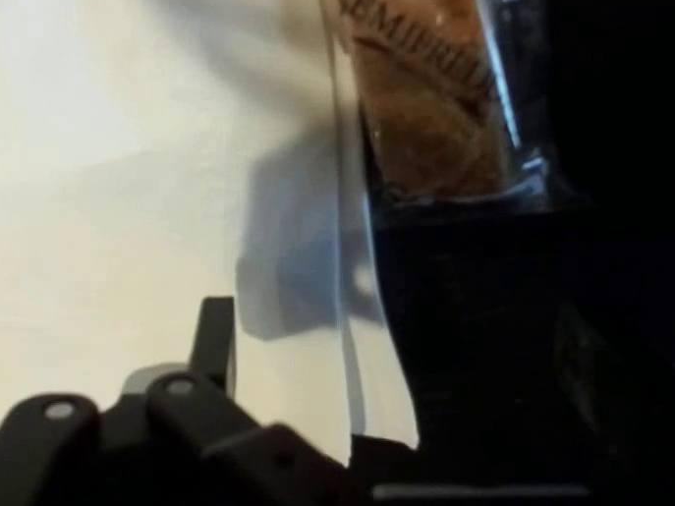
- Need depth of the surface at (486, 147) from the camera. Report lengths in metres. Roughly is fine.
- 0.14 metres
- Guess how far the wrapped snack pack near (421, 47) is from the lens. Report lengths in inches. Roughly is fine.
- 5 inches
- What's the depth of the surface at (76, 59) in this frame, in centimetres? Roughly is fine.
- 15 centimetres
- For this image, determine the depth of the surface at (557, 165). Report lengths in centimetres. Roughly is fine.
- 15 centimetres
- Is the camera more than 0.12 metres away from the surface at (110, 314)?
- yep
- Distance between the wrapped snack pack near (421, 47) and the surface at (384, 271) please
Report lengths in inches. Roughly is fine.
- 2 inches
